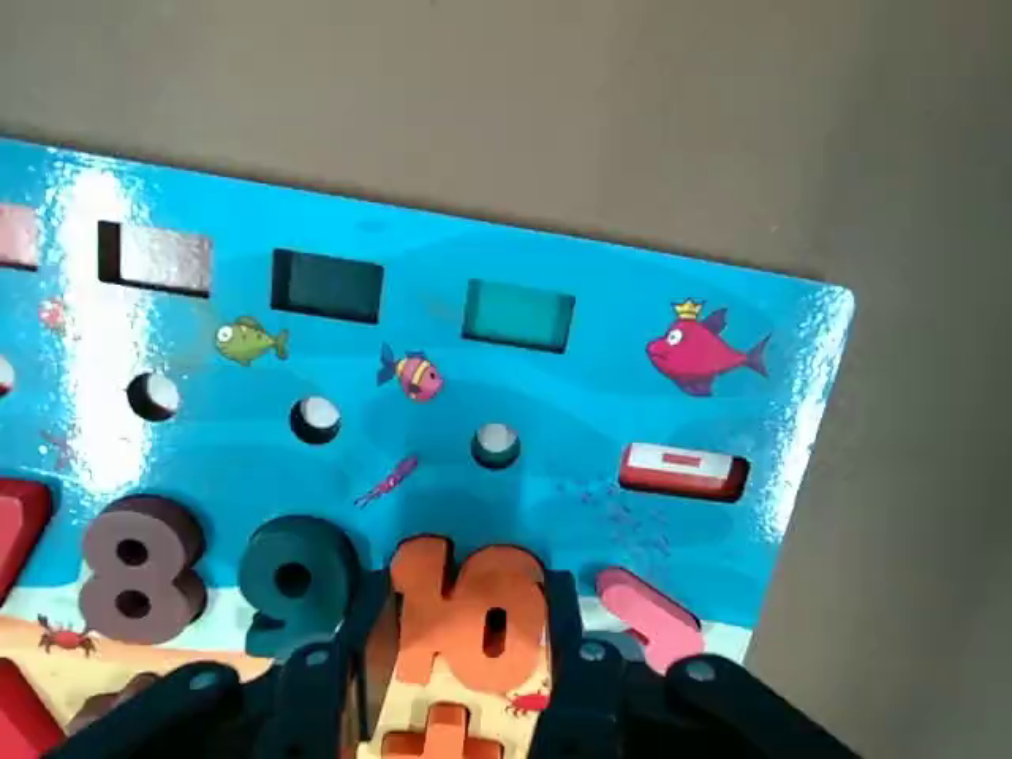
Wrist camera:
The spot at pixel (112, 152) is 0.0 cm above the table.
